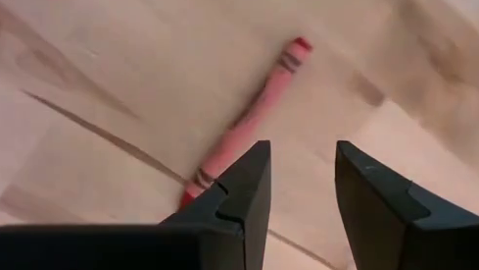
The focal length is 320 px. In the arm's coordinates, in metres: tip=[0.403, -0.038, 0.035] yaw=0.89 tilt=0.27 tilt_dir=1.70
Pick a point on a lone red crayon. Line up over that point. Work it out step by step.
Lone red crayon: at (254, 115)
Going straight down, the gripper lands at: (285, 132)
Gap right in the picture ≈ -0.013 m
Gap up in the picture ≈ 0.009 m
Picture right, in the arm's axes = (cos(yaw), sin(yaw)) = (cos(0.89), sin(0.89)) = (0.629, 0.777)
Picture up, in the arm's axes = (-sin(yaw), cos(yaw)) = (-0.777, 0.629)
Move = gap right · picture right + gap up · picture up = -0.013 · (0.629, 0.777) + 0.009 · (-0.777, 0.629) = (-0.015, -0.004) m
Target = tip + move = (0.403, -0.038) + (-0.015, -0.004) = (0.388, -0.042) m
Distance to move = √((-0.015)² + (-0.004)²) = 0.016 m
Lined up before moving (within 0.02 m)? 0.016 < 0.02, so yes
